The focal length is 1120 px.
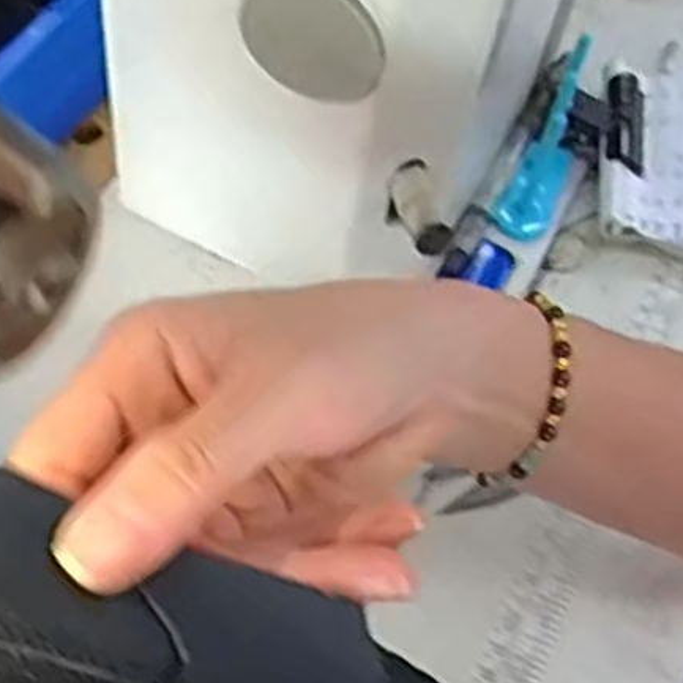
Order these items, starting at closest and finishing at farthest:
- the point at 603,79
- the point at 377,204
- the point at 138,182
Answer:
1. the point at 377,204
2. the point at 138,182
3. the point at 603,79

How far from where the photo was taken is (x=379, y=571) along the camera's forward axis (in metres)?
0.233

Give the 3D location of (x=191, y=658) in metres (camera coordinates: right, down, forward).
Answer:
(-0.028, 0.060, 0.214)

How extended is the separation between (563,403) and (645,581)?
0.445ft

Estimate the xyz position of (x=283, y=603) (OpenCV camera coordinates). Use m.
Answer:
(-0.012, 0.052, 0.225)

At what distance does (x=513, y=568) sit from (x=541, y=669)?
3.9 centimetres

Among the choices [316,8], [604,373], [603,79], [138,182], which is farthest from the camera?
[603,79]

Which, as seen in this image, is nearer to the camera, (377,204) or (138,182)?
(377,204)

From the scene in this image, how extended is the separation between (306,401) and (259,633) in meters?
0.047

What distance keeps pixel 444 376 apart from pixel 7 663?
4.64 inches

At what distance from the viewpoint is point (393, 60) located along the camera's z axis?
35.1 centimetres

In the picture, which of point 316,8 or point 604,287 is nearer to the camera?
point 316,8

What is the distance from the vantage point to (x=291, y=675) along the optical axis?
217 mm

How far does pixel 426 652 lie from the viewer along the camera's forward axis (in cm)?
38.8

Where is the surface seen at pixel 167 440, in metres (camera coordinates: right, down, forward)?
(-0.033, 0.019, 0.220)

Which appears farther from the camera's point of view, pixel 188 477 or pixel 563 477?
pixel 563 477

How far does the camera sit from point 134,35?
15.74 inches

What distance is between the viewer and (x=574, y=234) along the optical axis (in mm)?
513

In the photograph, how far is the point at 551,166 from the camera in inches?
20.59

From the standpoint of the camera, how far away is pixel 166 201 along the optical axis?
1.539 feet

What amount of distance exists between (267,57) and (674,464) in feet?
0.591

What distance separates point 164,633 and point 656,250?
344 mm

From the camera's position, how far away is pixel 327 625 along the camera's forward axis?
22.5 cm
